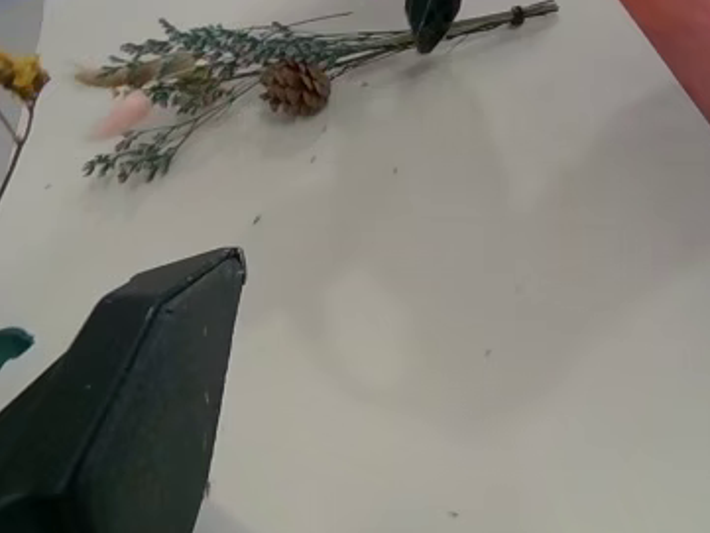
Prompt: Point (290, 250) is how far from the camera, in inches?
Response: ~15.4 in.

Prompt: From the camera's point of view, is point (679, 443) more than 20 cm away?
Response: Yes.

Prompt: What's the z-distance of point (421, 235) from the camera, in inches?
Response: ~14.4 in.

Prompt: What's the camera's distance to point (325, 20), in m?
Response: ~0.513 m.

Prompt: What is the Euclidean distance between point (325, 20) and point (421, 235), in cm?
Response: ~21.5 cm.

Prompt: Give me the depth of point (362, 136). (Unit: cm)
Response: ~42.5 cm.

